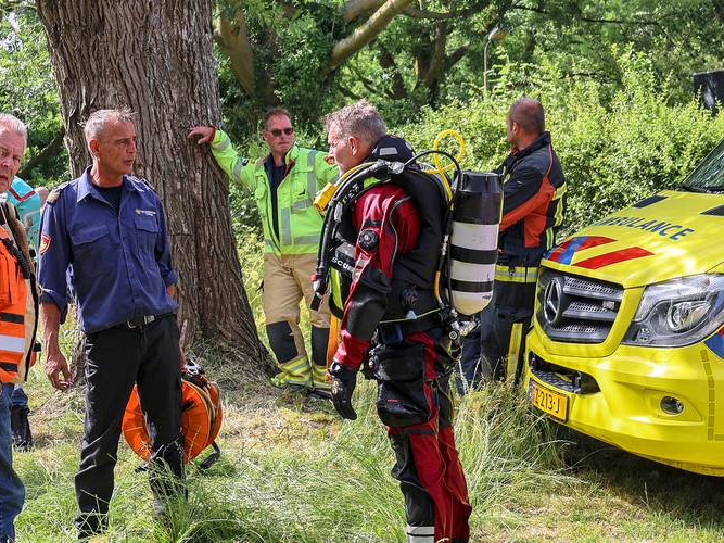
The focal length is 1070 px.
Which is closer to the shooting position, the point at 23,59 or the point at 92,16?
the point at 92,16

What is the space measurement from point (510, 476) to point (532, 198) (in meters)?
1.68

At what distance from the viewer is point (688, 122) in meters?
8.84

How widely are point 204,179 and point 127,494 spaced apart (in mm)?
2451

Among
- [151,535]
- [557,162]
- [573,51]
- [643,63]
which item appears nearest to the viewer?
[151,535]

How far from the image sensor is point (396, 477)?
4.08m

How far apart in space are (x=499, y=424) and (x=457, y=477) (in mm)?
1356

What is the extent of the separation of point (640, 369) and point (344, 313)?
4.59 feet

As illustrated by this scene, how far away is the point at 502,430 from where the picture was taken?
535 cm

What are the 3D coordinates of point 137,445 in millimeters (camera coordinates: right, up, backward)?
(-1050, -816, -4916)

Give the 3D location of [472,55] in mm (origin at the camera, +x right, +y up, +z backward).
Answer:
(2274, 4476, -22514)

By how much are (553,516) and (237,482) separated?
4.74 ft

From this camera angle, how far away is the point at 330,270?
4.00 meters

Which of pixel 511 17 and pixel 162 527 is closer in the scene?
pixel 162 527

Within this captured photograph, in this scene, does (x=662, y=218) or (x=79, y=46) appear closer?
(x=662, y=218)

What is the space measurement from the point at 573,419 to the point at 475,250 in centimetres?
131

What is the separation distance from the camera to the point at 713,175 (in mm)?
5576

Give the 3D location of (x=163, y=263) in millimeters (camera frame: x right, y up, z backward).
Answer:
(-851, 35, -4519)

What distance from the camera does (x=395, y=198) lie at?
3.81 m

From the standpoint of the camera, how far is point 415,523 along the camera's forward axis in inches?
159

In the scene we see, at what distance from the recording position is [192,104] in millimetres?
6421

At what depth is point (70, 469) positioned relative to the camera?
523cm

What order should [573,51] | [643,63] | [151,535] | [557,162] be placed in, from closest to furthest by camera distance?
[151,535]
[557,162]
[643,63]
[573,51]
